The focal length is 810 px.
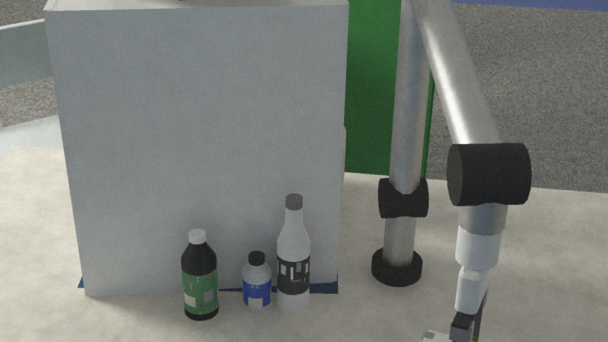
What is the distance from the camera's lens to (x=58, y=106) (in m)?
1.342

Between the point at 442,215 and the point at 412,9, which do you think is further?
the point at 442,215

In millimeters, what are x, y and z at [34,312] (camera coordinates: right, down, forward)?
(-496, 261, 1493)

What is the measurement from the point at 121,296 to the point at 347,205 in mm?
559

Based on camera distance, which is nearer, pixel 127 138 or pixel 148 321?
pixel 127 138

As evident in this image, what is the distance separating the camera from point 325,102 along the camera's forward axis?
4.564 ft

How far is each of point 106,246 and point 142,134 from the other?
0.242m

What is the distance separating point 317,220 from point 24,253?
2.026ft

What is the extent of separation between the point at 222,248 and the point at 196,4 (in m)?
0.465

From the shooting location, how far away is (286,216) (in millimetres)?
1426

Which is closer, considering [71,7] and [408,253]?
[71,7]

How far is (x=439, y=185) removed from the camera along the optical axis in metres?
1.917

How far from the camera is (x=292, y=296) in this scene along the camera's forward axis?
1.486 metres

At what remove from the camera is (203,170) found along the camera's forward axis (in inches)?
56.26

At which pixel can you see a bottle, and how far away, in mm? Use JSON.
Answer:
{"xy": [293, 258], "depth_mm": 1444}

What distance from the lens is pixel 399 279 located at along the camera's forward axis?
156.1 cm

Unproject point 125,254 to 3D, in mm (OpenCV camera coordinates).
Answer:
(-330, 154, 1496)

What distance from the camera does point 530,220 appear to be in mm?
1792
